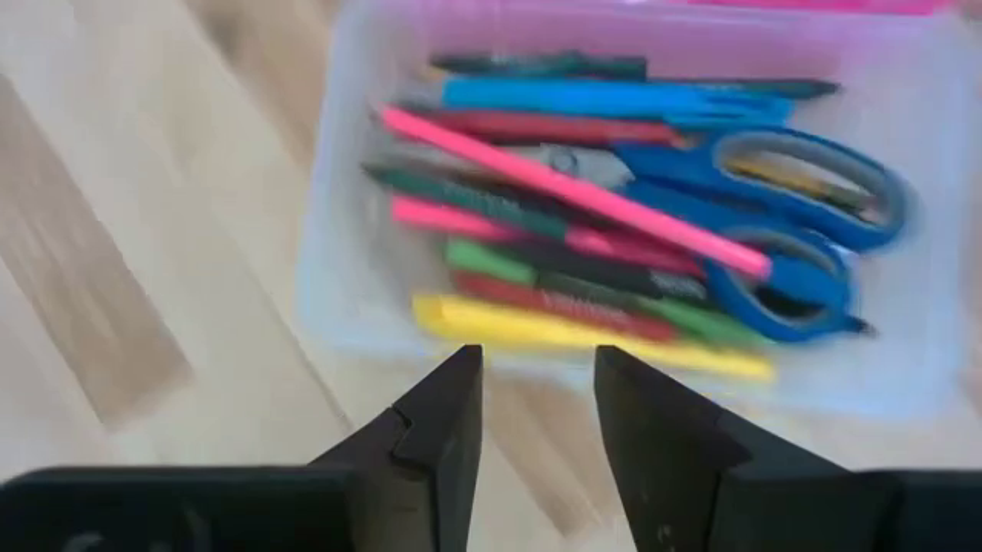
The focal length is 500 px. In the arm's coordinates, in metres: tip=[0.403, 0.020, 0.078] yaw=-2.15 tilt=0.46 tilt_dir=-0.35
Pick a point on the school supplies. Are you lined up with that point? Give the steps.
School supplies: at (616, 230)
Where the gripper would land: (543, 348)
Error right in the image ≈ 0.025 m
Error up in the image ≈ 0.042 m
Image right, in the arm's axes = (cos(yaw), sin(yaw)) = (cos(-2.15), sin(-2.15)) = (-0.547, -0.837)
Image up, in the arm's axes = (-sin(yaw), cos(yaw)) = (0.837, -0.547)
Move = error right × image right + error up × image up = 0.025 × (-0.547, -0.837) + 0.042 × (0.837, -0.547) = (0.021, -0.044) m
New position = tip + move = (0.403, 0.020) + (0.021, -0.044) = (0.424, -0.024) m
Distance to move = √(0.021² + (-0.044)²) = 0.049 m
Lined up (within 0.02 m)? 0.049 ≥ 0.02, so no
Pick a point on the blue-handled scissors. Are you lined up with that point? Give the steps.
Blue-handled scissors: at (798, 230)
Where the gripper would land: (543, 348)
Error right in the image ≈ 0.087 m
Error up in the image ≈ 0.040 m
Image right, in the arm's axes = (cos(yaw), sin(yaw)) = (cos(-2.15), sin(-2.15)) = (-0.547, -0.837)
Image up, in the arm's axes = (-sin(yaw), cos(yaw)) = (0.837, -0.547)
Move = error right × image right + error up × image up = 0.087 × (-0.547, -0.837) + 0.040 × (0.837, -0.547) = (-0.014, -0.095) m
New position = tip + move = (0.403, 0.020) + (-0.014, -0.095) = (0.389, -0.075) m
Distance to move = √((-0.014)² + (-0.095)²) = 0.096 m
Lined up (within 0.02 m)? 0.096 ≥ 0.02, so no
